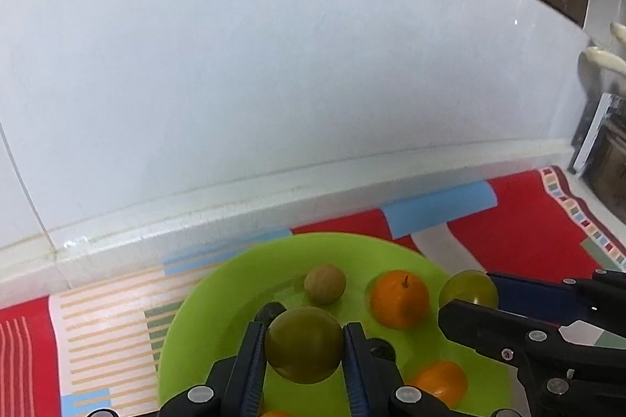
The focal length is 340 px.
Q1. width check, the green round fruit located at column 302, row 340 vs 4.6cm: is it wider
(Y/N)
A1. N

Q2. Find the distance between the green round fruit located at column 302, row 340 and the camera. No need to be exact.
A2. 11cm

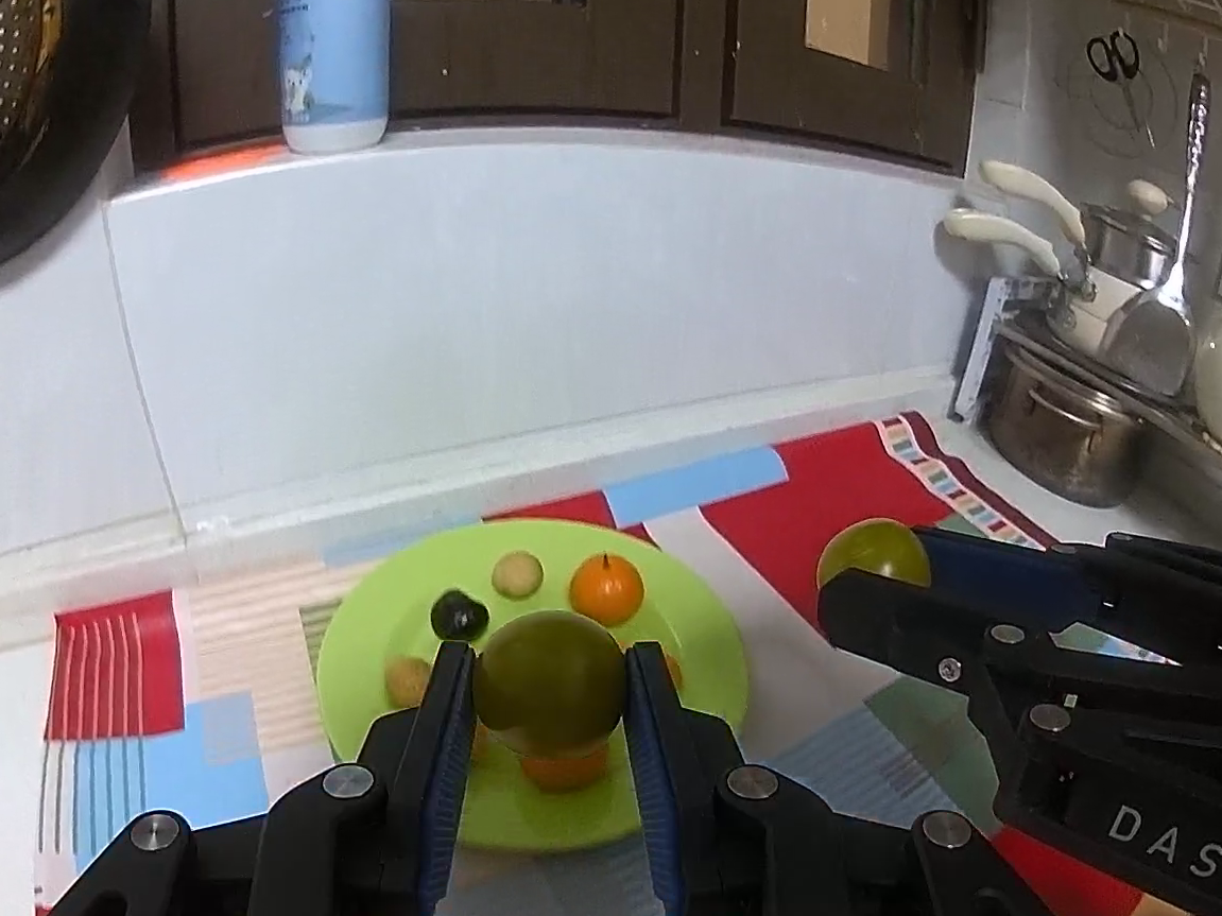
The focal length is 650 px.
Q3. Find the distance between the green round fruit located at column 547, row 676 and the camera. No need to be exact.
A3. 11cm

